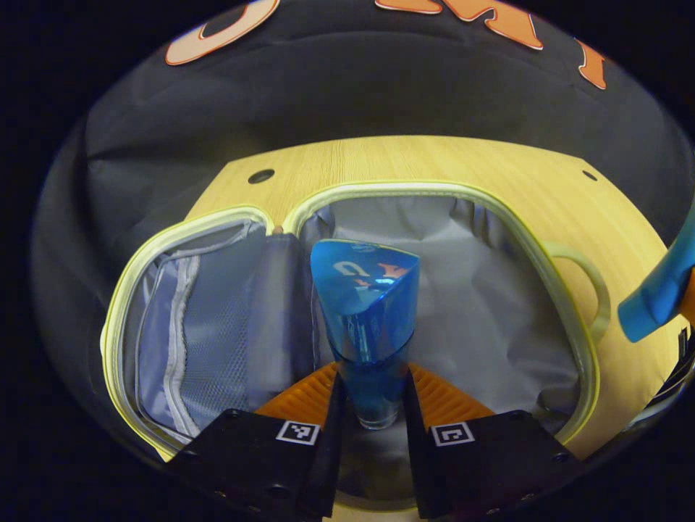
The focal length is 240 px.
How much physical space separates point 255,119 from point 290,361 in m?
0.518

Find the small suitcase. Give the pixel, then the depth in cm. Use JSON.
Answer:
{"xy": [569, 319], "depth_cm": 11.3}

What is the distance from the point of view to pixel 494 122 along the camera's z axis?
390mm

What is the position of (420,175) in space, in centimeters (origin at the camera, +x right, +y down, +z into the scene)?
(12.7, -17.6, 37.5)

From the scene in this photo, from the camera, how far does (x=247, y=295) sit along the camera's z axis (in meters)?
0.198

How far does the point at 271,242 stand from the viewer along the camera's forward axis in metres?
0.196

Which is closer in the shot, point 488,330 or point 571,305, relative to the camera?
point 571,305

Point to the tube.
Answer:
(673, 272)

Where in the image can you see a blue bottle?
[365, 319]

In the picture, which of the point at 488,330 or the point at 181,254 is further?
the point at 181,254

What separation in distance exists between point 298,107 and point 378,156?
214mm

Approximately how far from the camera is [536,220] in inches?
10.56

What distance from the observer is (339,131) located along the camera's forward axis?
451 mm

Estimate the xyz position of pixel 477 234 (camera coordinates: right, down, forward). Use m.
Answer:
(0.142, -0.034, 0.225)

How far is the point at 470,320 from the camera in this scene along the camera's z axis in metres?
0.177

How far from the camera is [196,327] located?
18.6 centimetres

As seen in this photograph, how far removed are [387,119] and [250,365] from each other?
54.1 centimetres

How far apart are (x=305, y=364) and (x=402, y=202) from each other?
0.645 feet

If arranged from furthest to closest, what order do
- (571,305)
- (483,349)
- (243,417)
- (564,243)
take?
(564,243) → (483,349) → (571,305) → (243,417)

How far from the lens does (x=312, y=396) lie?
9.8 centimetres
